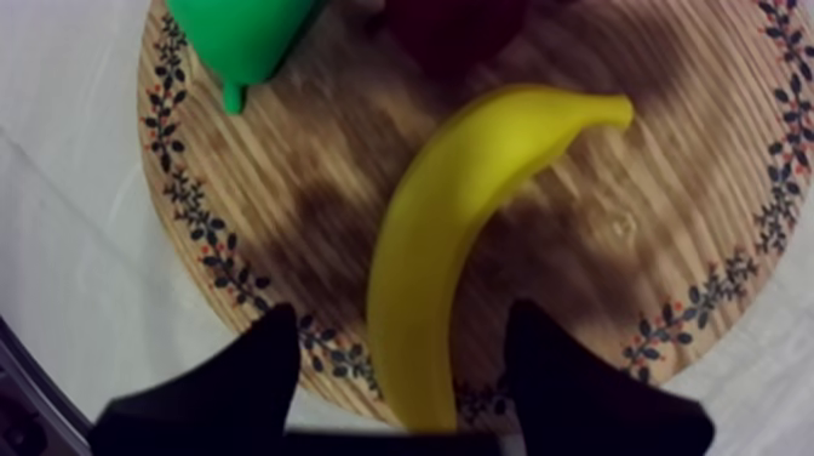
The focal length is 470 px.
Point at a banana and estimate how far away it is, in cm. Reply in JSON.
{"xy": [465, 193], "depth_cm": 15.0}
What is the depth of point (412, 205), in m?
0.152
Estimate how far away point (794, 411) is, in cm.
17.6
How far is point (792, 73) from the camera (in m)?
0.142
